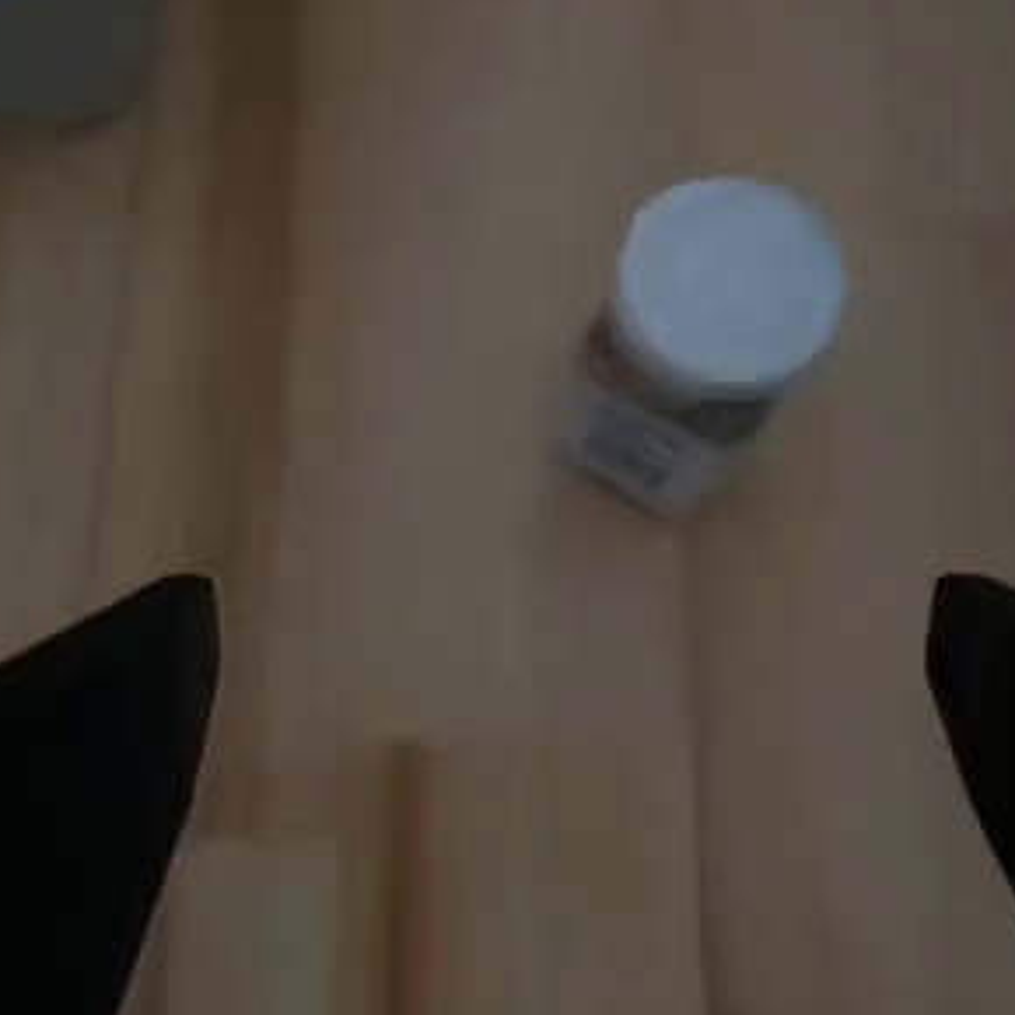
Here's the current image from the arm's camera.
How much distance lies between the white-lidded spice jar seen at [712, 330] and the round white lid seen at [729, 264], point to point?
=> 15 mm
How wide must the gripper open to fit around the round white lid seen at [729, 264]?
=> 46 mm
